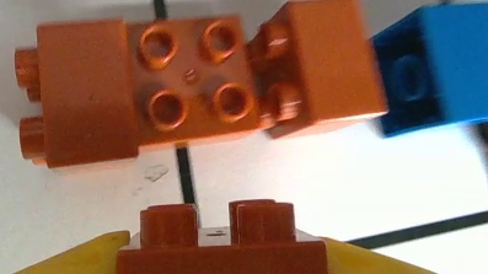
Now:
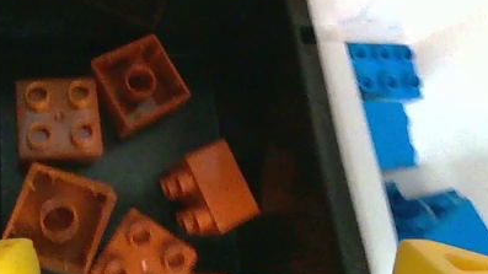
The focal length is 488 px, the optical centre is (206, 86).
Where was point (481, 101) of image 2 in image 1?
out of view
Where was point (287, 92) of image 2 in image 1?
out of view
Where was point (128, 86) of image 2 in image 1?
out of view
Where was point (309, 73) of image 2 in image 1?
out of view
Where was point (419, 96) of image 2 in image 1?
out of view
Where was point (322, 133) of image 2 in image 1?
out of view
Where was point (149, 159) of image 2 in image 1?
out of view
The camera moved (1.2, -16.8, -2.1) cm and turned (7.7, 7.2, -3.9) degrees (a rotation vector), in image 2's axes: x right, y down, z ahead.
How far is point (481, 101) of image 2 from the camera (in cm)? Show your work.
Match in image 1: out of view, so can't triangulate
Depth by eye ≈ 23.9 cm
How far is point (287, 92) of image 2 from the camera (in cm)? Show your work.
Match in image 1: out of view, so can't triangulate
Depth by eye ≈ 17.8 cm
